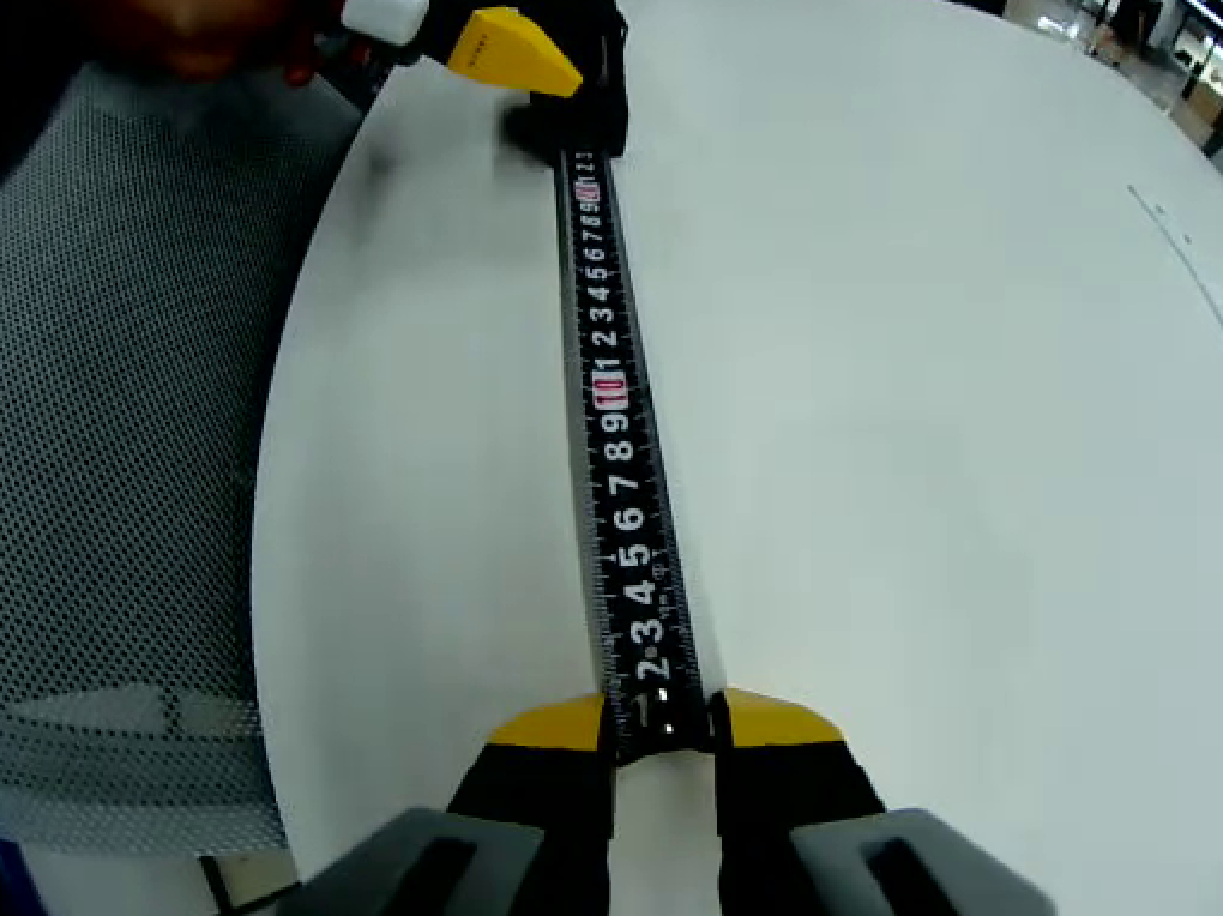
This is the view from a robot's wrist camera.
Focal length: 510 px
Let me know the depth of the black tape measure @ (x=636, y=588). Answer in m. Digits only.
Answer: 0.120
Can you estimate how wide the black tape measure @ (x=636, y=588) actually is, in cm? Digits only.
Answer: 2.3
